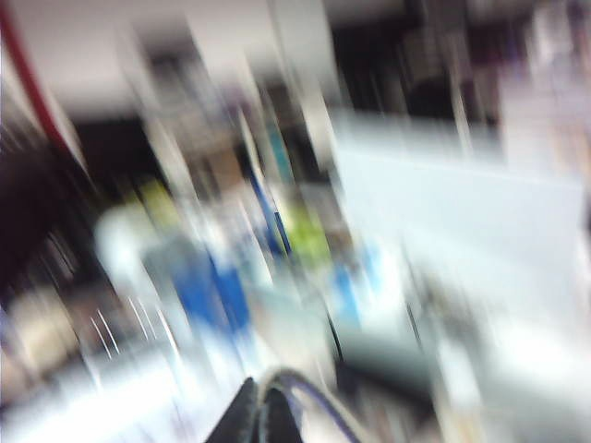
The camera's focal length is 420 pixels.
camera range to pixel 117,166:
61 in
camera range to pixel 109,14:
57 in
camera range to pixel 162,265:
42 in
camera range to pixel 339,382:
33 in
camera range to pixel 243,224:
55 in
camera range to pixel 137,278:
40 in
